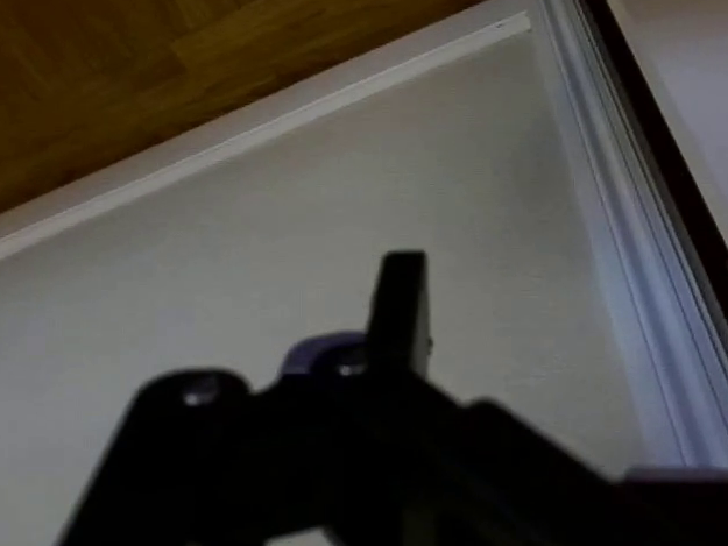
Who is nearer to the camera, pixel (277, 229) or pixel (613, 162)? Return JSON.
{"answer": "pixel (613, 162)"}
What depth would a depth sensor at the camera report for pixel (529, 111)? (Unit: centimeters) Return JSON.
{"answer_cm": 97.4}
How much extra distance from the camera does pixel (152, 126) have compared with pixel (514, 1)? (Unit: centimeters) Return JSON.
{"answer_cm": 22.8}
Depth reading at pixel (238, 154)? (Unit: centimeters) Return JSON.
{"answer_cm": 128.1}
Is pixel (369, 78) out past 50cm from the camera? Return JSON.
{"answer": true}
